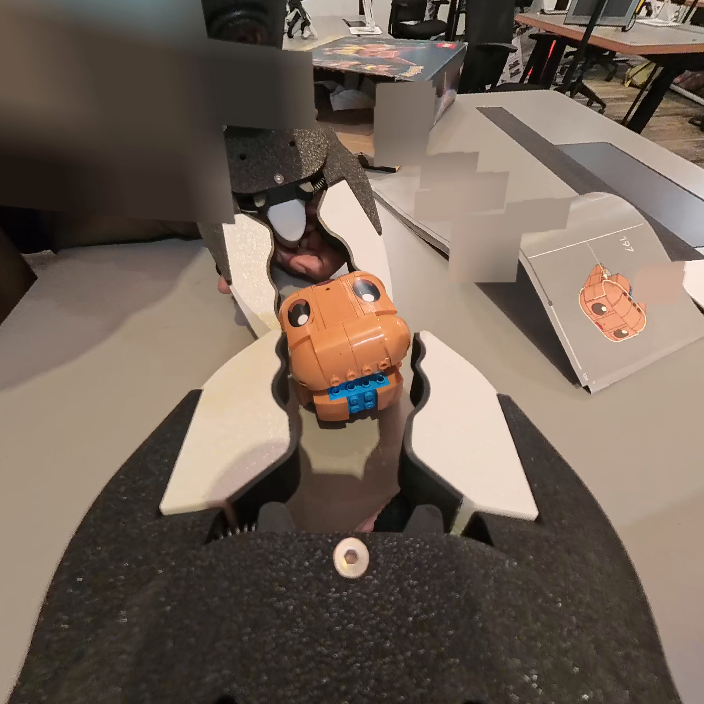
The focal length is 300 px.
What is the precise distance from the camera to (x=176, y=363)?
0.691 ft

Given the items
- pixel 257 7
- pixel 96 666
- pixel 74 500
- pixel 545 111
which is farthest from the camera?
pixel 545 111

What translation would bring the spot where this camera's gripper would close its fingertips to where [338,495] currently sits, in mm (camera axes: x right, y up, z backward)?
(-7, -86, -14)

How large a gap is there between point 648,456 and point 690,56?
8.537 feet

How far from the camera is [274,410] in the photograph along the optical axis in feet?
0.276

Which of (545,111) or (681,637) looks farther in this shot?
(545,111)

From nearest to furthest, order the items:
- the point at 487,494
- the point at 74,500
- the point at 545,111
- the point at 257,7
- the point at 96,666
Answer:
the point at 96,666, the point at 487,494, the point at 257,7, the point at 74,500, the point at 545,111

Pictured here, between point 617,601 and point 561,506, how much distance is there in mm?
16

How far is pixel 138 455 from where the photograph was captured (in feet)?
0.230

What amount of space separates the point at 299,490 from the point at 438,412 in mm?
109

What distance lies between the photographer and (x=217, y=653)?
0.131 feet

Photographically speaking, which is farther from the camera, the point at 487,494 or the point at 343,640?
the point at 487,494

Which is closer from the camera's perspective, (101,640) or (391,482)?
(101,640)

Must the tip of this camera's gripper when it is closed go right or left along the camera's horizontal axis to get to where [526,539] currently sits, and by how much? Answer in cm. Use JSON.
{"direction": "right", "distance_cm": 3.4}

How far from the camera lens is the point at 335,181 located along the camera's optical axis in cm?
18.4

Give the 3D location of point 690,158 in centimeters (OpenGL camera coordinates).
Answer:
(270.5, 154.3, -235.6)

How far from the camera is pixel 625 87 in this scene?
3.503 metres

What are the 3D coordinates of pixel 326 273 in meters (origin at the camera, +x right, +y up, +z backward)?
(-0.020, 0.062, -0.234)

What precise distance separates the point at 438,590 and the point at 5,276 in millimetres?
368

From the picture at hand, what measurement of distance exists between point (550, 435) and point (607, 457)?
0.030 metres

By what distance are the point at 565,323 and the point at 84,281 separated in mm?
390

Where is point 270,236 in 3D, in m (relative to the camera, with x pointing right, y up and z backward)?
(-0.049, 0.069, -0.177)

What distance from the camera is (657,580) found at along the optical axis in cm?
13.5

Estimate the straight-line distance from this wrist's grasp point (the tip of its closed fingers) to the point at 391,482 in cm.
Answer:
8.5

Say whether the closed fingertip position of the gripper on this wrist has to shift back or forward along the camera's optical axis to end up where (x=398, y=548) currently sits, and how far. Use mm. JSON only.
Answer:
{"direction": "back", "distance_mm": 93}

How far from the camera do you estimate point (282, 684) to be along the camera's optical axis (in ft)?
0.124

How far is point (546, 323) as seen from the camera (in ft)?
0.750
